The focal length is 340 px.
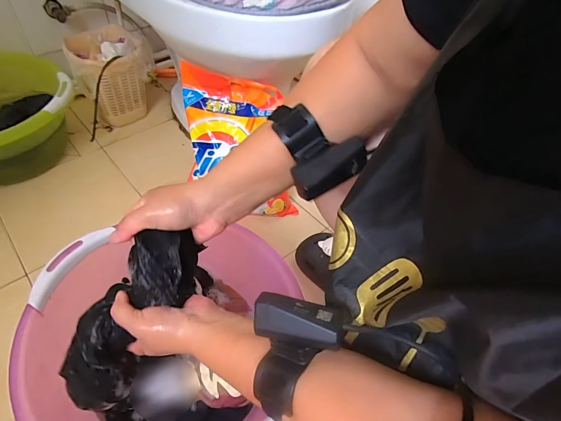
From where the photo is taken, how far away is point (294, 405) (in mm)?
237

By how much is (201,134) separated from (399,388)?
66.1cm

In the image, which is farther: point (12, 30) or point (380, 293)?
point (12, 30)

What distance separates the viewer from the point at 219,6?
23.24 inches

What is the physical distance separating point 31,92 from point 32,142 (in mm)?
301

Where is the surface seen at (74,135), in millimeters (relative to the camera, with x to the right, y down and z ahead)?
(-630, -225, 983)

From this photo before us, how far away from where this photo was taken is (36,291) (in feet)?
1.462

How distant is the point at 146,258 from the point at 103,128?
0.875m

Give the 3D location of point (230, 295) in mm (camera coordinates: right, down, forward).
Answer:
(-96, 161, 615)

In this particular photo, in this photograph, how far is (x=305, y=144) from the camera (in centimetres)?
32.9

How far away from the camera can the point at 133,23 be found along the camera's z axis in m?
1.165

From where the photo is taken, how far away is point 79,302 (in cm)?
49.4

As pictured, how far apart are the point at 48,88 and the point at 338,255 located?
1.118 meters

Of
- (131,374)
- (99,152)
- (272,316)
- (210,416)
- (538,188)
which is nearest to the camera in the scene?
(538,188)

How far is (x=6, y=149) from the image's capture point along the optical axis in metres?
0.740

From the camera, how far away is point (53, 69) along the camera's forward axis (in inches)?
38.04

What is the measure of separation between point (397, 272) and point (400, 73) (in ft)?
0.550

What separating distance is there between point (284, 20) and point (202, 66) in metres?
0.211

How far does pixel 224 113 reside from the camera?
2.494 ft

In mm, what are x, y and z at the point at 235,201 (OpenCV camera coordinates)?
(-47, -8, 336)

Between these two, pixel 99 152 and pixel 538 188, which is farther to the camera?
pixel 99 152

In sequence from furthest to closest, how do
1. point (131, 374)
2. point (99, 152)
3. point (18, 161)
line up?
point (99, 152)
point (18, 161)
point (131, 374)

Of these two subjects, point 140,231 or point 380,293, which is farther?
point 140,231
